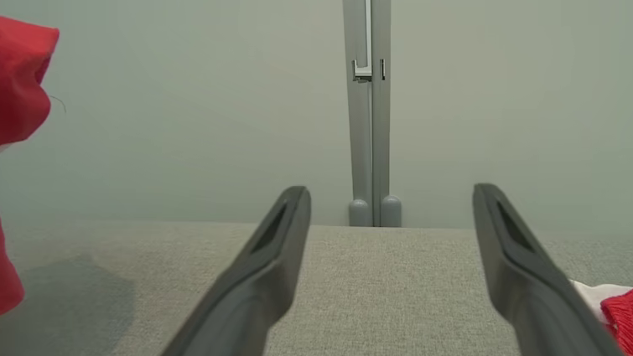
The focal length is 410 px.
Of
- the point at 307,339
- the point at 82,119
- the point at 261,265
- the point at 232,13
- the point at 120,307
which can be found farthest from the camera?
the point at 82,119

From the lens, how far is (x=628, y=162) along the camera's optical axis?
23.39 inches

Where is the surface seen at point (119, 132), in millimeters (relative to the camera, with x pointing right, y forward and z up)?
(-337, 761, 79)

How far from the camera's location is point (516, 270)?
0.079m

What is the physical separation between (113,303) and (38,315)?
5.4 centimetres

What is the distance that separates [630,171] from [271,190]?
2.001 ft

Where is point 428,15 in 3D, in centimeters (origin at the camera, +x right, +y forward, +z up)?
(16.3, 57.7, 23.8)

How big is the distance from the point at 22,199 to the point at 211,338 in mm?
969

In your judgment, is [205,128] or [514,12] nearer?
[514,12]

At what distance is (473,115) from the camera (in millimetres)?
624

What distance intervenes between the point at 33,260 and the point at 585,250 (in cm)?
52.8

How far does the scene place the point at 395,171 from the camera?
69.6cm

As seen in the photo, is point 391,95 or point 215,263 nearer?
point 215,263

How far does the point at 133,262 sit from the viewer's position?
1.328 ft

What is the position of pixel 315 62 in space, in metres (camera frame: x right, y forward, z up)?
(0.000, 0.642, 0.180)

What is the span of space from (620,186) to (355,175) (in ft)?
1.464

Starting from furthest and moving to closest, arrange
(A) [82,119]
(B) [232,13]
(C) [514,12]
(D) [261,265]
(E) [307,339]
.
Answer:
1. (A) [82,119]
2. (B) [232,13]
3. (C) [514,12]
4. (E) [307,339]
5. (D) [261,265]

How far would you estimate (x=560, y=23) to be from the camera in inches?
20.91

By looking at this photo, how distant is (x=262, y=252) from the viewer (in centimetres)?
9.0

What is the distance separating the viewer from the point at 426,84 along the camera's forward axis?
0.620 metres

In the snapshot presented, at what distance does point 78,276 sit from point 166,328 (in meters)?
0.125

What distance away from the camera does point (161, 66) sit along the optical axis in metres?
0.692
